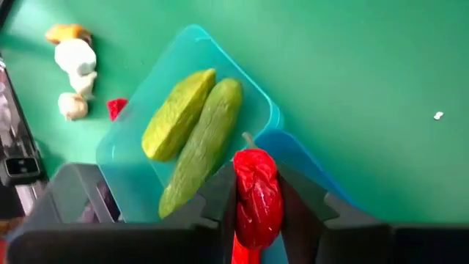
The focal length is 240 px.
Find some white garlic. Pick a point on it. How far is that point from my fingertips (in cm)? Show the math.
Where the fingertips would meet: pixel (256, 173), depth ~ 10.9 cm
White garlic: pixel (72, 103), depth ~ 36.6 cm
Forward = object depth - fingertip depth = 36.6 - 10.9 = 25.7 cm
Right of the fingertips ~ -26.1 cm
Down from the fingertips ~ -6.5 cm
Straight-line distance = sqrt(forward**2 + right**2 + down**2) = sqrt(25.7**2 + (-26.1)**2 + (-6.5)**2) = 37.2 cm
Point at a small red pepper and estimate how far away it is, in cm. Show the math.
Pixel: (259, 206)
Opposite edges: (256, 148), (260, 248)
Apparent span = sqrt((260 - 256)**2 + (248 - 148)**2) = 100 px
Actual span ~ 3.9 cm
Distance from the camera = focal length * actual span / apparent span = 240 * 3.9 / 100 = 9.4 cm
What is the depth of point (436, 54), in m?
0.185
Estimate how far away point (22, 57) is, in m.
0.508
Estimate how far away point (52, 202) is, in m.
0.308
